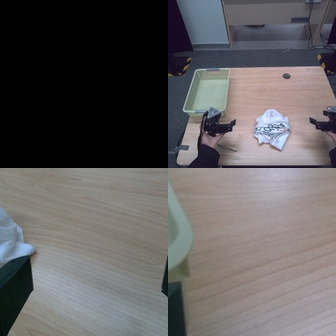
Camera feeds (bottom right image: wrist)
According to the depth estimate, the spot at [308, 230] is 25 centimeters from the camera.
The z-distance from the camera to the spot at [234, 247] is 23 centimeters.
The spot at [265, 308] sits 20 centimeters from the camera.
